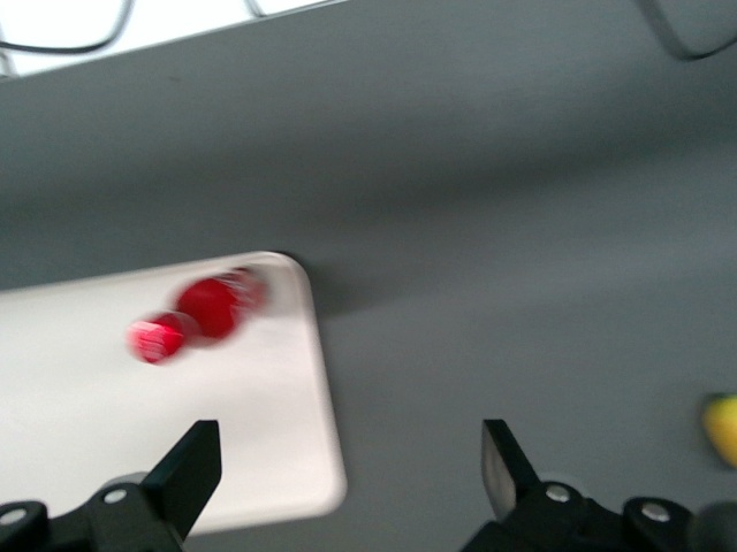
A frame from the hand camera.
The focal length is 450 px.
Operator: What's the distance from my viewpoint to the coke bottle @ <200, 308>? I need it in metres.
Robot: 0.303 m
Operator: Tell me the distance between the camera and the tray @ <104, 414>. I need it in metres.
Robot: 0.430 m
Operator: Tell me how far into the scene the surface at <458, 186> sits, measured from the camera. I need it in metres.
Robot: 0.412 m
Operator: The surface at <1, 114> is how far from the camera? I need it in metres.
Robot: 0.397 m
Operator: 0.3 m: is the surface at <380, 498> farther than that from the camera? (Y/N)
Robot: Y
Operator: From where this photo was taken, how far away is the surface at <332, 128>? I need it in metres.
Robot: 0.404 m
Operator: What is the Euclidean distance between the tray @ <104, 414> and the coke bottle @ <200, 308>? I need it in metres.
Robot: 0.224 m
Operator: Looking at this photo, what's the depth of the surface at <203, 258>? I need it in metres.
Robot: 0.415 m
